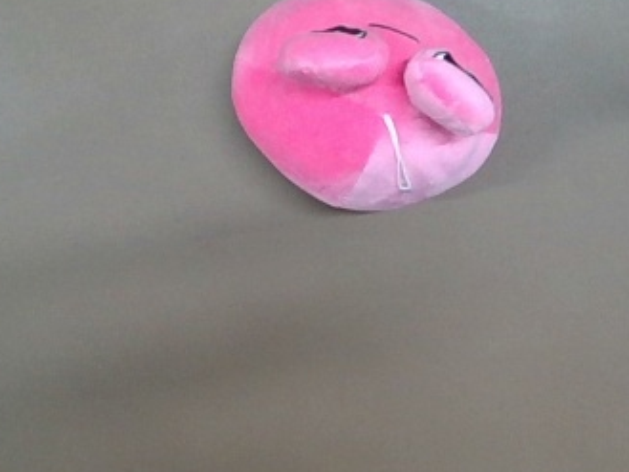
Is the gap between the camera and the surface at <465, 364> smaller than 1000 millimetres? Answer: yes
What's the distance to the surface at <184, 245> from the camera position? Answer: roughly 630 millimetres
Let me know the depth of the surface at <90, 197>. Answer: roughly 628 millimetres
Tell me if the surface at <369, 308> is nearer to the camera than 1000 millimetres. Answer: yes
